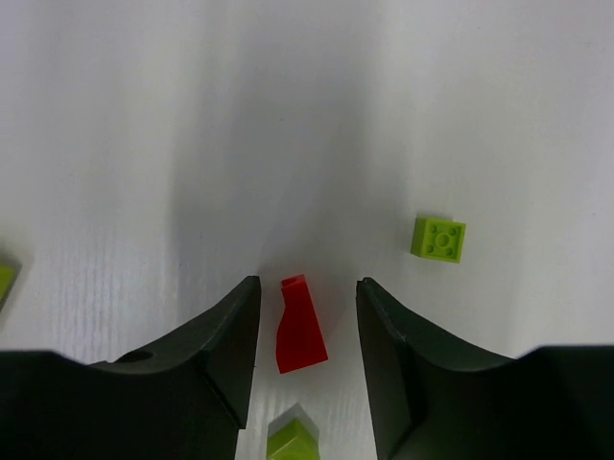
From where the picture was taken, the tiny red plastic lego brick at (299,331) is about 14.4 cm away.
From where the picture was taken, the small square yellow-green lego brick at (438,239) is about 14.9 cm away.
From where the picture was taken, the surface at (82,309) is about 14.8 cm away.
From where the picture was taken, the surface at (235,245) is about 15.1 cm away.
